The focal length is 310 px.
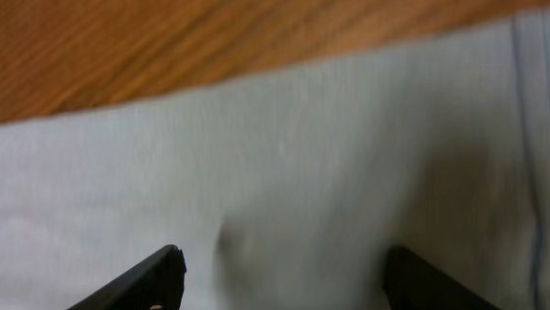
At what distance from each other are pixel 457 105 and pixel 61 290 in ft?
0.608

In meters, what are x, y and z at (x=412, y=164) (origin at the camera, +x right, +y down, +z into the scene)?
(0.043, 0.003, 0.095)

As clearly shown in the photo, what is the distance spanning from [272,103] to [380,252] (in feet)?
0.203

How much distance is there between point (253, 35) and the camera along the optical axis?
0.372 feet

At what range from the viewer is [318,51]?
0.105 m

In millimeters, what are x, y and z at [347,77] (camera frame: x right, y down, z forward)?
(24, -26, 102)

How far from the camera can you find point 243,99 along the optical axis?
0.115 meters

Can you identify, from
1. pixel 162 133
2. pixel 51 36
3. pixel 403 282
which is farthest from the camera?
pixel 51 36

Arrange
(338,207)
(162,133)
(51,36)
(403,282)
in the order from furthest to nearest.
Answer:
(51,36)
(162,133)
(338,207)
(403,282)

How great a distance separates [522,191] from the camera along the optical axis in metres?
0.085

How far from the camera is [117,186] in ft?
0.452

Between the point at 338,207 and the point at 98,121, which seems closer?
the point at 338,207

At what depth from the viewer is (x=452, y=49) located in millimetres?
90

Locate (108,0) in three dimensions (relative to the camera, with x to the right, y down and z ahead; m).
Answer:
(-0.074, -0.069, 0.138)

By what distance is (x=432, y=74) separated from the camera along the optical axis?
0.092 m

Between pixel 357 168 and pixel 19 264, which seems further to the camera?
pixel 19 264

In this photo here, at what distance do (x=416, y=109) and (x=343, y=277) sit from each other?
0.060 meters

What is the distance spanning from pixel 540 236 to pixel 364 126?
0.188ft

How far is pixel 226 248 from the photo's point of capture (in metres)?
0.119

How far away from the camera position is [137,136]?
0.436 ft

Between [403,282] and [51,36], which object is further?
[51,36]

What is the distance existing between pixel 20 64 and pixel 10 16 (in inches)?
1.04

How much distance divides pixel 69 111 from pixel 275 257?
11.8cm
